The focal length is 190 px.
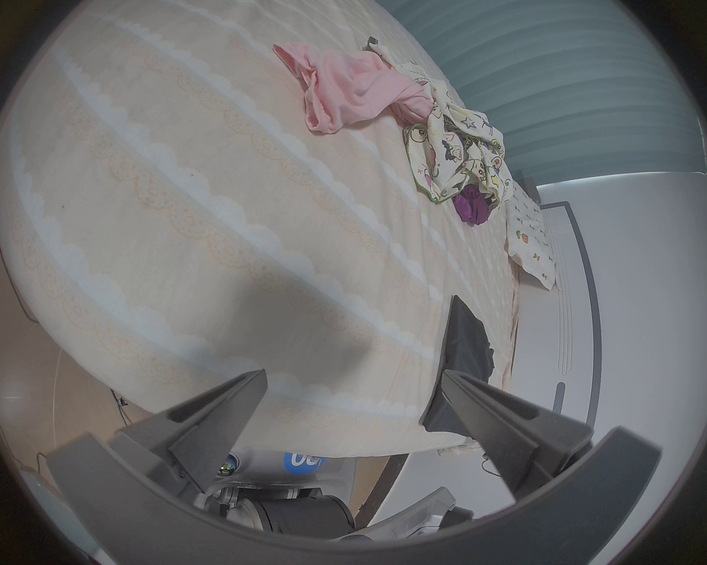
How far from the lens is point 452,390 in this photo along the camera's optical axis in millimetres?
79

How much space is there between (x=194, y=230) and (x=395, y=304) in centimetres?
17.8

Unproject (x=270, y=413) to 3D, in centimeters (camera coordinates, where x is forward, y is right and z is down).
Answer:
(10.8, -5.5, 8.8)

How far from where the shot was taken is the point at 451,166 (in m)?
0.253

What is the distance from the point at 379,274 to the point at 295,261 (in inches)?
3.29

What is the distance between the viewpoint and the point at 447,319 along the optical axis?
272 millimetres

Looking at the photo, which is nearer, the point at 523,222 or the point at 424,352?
the point at 424,352

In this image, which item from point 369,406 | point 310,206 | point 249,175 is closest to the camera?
point 249,175

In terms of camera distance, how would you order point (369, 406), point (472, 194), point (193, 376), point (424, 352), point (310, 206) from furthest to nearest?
point (472, 194) → point (424, 352) → point (369, 406) → point (310, 206) → point (193, 376)

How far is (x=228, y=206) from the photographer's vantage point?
10.0cm

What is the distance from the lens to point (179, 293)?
3.14 inches

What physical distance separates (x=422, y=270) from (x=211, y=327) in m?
0.220

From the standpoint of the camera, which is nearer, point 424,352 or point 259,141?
point 259,141

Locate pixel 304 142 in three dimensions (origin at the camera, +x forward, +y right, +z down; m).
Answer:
(0.135, -0.040, -0.117)

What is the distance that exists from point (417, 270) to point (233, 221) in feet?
0.637

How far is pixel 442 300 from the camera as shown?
26.5cm

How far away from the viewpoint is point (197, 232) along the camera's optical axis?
0.287 ft

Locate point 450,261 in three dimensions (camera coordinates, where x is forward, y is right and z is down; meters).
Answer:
(0.290, 0.160, -0.034)

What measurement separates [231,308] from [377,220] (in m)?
0.147

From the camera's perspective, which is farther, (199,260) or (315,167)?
(315,167)

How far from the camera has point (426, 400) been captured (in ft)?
0.751

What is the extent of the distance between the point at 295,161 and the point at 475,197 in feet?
1.081

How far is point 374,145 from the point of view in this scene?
187 mm
